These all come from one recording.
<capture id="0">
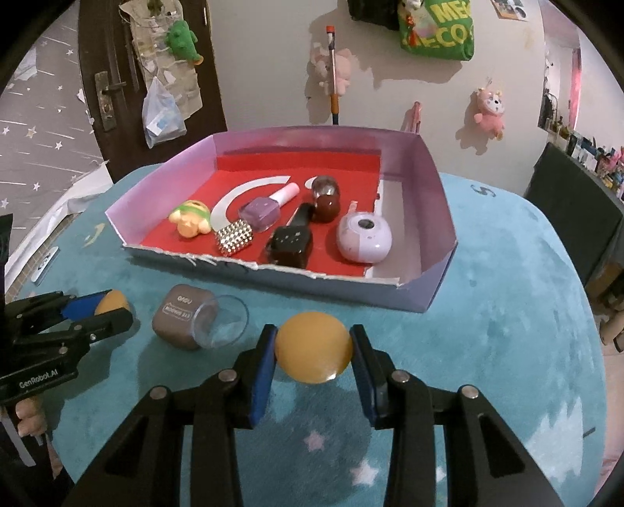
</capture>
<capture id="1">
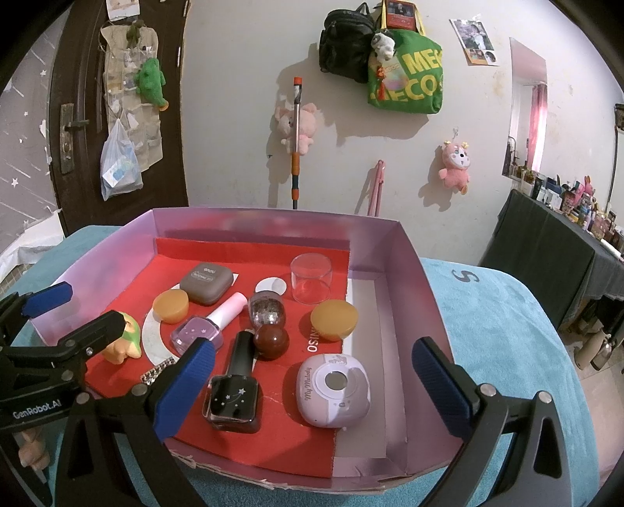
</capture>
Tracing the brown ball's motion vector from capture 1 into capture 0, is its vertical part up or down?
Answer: up
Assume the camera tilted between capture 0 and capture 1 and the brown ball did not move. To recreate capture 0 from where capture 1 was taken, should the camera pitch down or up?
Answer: down
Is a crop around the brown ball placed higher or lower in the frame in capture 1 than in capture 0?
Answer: lower
